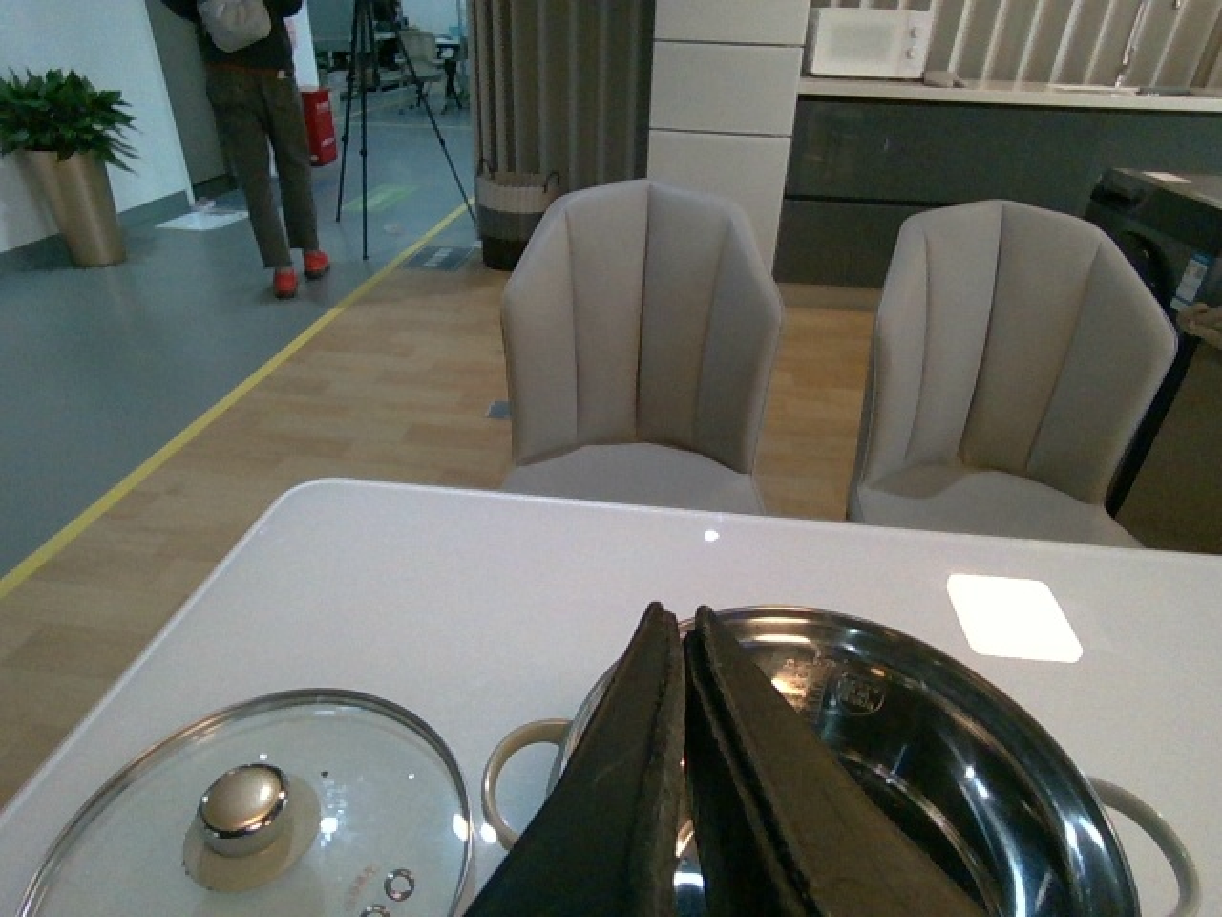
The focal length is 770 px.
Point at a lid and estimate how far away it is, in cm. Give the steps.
Location: (298, 803)
Edge pixels: (86, 803), (468, 803)
Apparent size = 468 − 86 = 382 px
True size ≈ 22.9 cm
Distance = focal length × true size / apparent size = 770 × 22.9 / 382 = 46.2 cm
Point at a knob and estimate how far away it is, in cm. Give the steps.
Location: (243, 816)
Edge pixels: (242, 767), (242, 856)
Apparent size = 856 − 767 = 89 px
True size ≈ 4.5 cm
Distance = focal length × true size / apparent size = 770 × 4.5 / 89 = 38.9 cm
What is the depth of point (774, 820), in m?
0.064
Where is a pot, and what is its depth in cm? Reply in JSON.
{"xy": [957, 763], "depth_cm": 39.3}
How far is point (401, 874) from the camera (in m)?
0.432
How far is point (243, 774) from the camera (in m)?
0.415
